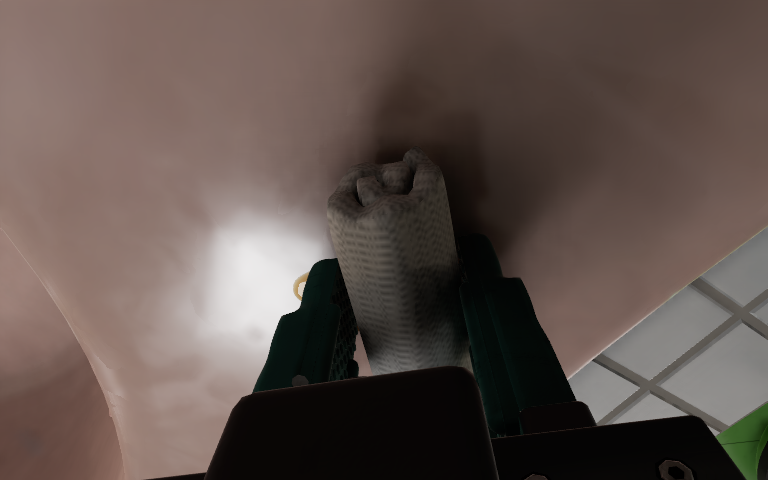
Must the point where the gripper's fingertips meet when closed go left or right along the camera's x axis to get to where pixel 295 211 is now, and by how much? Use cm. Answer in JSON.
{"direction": "left", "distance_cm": 3.9}

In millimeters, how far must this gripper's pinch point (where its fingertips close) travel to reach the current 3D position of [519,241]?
45

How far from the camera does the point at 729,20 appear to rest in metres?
0.129

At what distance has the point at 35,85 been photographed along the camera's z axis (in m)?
0.143

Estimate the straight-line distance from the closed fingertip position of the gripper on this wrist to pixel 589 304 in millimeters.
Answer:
77

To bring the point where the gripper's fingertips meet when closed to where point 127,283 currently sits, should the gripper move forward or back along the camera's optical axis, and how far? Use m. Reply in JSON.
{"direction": "forward", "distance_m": 0.020}

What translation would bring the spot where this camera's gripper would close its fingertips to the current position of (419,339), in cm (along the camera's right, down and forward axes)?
(0.2, 1.2, -4.1)

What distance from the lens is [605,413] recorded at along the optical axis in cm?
23.5

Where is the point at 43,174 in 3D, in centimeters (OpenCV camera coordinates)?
(-12.0, -2.3, 15.7)

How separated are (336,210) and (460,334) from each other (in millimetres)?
55

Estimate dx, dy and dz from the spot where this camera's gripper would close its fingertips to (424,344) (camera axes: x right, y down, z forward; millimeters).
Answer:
(3, 14, -39)

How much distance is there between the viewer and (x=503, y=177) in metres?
0.153

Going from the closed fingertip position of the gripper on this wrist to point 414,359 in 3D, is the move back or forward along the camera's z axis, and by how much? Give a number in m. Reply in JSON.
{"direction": "back", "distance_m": 0.039}

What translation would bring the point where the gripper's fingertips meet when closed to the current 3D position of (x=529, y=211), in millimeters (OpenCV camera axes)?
(45, -24, 1)

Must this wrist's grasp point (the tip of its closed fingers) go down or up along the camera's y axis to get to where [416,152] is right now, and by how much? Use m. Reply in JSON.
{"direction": "up", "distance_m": 0.041}

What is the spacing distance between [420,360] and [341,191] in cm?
5.1

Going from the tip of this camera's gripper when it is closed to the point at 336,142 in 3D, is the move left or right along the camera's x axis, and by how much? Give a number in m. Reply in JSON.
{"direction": "left", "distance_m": 0.023}

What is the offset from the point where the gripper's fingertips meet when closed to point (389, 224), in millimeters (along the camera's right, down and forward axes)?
(-6, -18, -56)

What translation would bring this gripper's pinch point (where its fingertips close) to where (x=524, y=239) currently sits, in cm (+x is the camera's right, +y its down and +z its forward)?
(4.4, -1.4, 0.6)

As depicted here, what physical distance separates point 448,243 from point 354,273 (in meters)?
0.027
